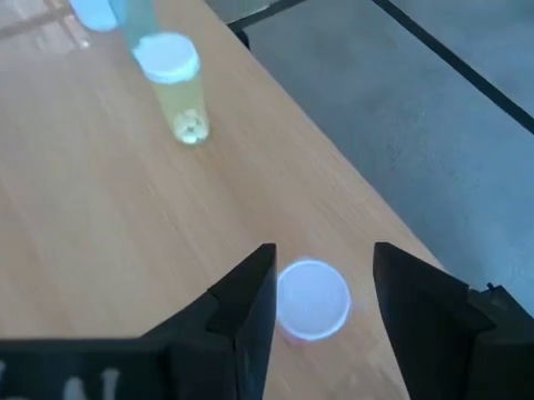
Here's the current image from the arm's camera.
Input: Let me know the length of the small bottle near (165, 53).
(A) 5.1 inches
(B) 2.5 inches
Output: (B) 2.5 inches
